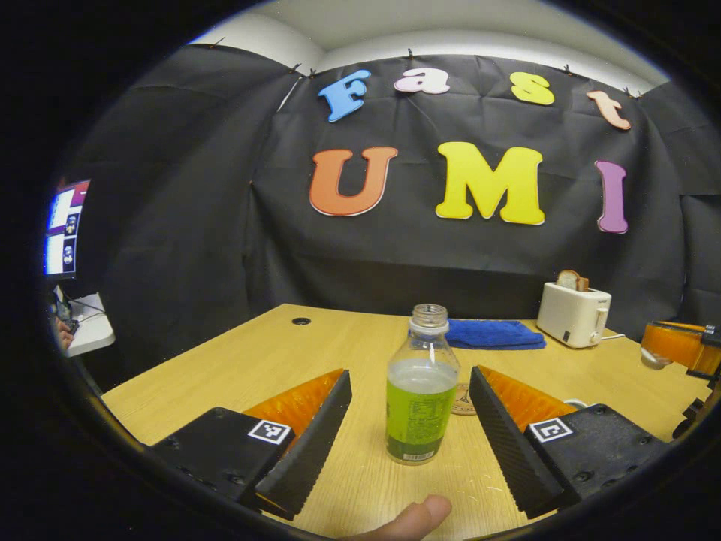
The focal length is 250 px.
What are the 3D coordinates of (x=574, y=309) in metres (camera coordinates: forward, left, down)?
(0.382, -0.494, 0.105)

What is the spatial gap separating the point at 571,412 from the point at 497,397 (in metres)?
0.043

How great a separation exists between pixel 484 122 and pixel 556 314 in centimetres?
71.4

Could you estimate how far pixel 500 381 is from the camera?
0.106 m

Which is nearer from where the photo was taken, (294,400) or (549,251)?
(294,400)

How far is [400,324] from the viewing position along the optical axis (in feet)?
2.065

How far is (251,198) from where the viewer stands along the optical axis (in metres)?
0.788

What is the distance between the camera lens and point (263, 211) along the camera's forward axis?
79.1 centimetres

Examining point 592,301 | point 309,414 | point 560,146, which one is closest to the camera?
point 309,414

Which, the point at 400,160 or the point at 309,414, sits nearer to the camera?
the point at 309,414

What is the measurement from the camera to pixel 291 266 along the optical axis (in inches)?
31.04

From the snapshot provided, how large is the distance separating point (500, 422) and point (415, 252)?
2.007 feet

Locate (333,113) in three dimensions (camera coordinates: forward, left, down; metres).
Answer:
(0.741, 0.146, -0.694)

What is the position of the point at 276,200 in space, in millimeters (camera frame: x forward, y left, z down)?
(766, 305, -273)

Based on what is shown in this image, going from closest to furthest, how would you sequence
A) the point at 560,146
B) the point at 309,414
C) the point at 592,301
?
the point at 309,414
the point at 592,301
the point at 560,146

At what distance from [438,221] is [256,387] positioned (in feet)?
2.060

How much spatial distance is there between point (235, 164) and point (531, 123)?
1046mm

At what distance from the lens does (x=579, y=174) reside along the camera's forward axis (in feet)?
1.508

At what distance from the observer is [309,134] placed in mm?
754

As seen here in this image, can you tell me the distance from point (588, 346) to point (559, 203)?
49.0 centimetres

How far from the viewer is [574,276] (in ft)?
1.418

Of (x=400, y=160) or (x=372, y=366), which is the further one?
(x=400, y=160)

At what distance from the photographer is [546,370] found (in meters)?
0.315
